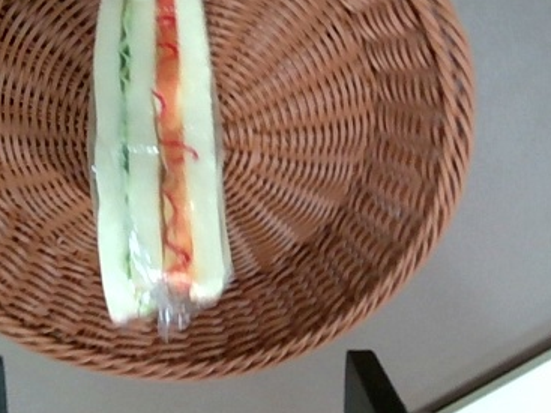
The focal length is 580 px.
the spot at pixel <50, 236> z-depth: 35 cm.
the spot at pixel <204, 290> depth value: 24 cm.
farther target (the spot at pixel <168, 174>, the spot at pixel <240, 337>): The spot at pixel <240, 337>.
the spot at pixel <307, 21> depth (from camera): 29 cm.
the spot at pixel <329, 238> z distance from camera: 36 cm.
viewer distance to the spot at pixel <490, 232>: 40 cm.
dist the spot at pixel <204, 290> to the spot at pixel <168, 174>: 5 cm.
